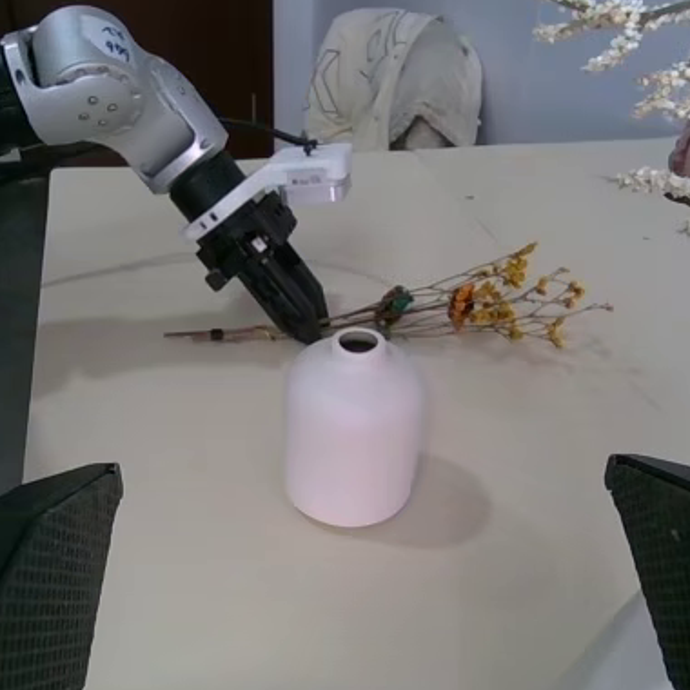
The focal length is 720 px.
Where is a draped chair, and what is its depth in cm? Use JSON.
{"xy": [394, 82], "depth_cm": 115.3}
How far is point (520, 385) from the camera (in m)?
0.49
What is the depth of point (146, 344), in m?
0.51
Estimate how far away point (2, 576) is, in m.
0.07
